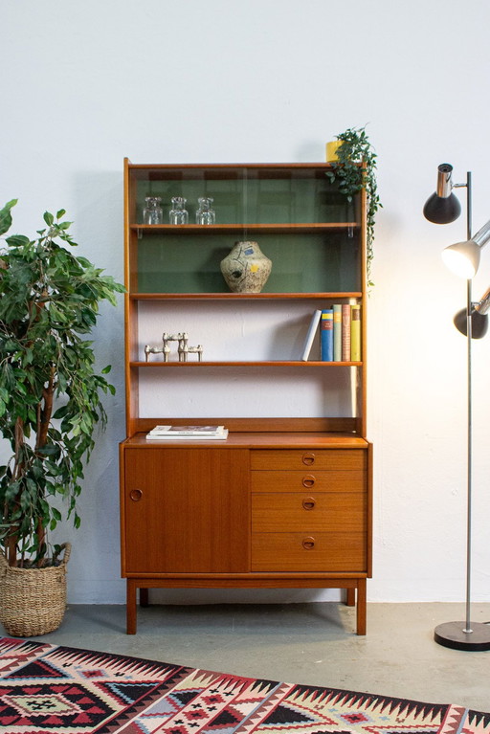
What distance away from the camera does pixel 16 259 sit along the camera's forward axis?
299 cm

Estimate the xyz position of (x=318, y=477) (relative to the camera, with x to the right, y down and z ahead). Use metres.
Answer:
(0.32, 0.48, 3.24)

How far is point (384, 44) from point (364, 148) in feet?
1.84

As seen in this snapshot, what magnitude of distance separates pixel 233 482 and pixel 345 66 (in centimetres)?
211

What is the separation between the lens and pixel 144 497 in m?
3.24

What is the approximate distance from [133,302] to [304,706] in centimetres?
197

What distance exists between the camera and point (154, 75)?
369cm

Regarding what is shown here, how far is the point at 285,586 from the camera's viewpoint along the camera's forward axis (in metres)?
3.25

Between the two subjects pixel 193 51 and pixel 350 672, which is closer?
pixel 350 672

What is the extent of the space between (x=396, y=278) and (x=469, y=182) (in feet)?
2.06

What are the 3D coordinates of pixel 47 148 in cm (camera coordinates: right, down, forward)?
(-99, -109, 371)

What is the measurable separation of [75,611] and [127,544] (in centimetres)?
61

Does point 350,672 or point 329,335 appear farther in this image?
point 329,335

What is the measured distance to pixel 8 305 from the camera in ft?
9.76

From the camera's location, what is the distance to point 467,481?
11.5 ft

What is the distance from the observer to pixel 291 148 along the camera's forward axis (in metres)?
3.67

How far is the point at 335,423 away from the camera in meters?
3.68

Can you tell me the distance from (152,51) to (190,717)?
302 centimetres

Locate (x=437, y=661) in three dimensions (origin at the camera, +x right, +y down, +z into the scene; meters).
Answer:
(0.77, 1.18, 2.96)

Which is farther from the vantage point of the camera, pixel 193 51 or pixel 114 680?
pixel 193 51

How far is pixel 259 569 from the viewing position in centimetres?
326
